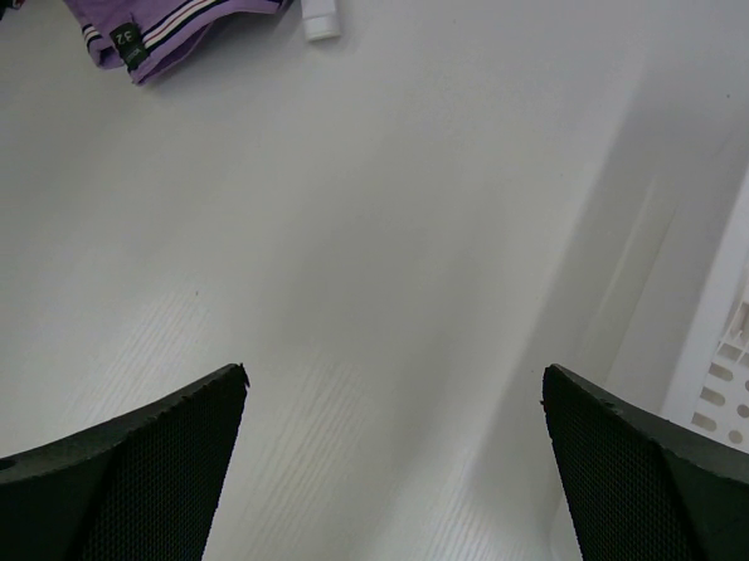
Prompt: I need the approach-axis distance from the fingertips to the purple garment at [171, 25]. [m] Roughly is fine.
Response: Close to 0.33 m.

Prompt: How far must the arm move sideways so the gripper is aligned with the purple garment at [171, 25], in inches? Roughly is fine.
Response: My estimate is 7 in to the left.

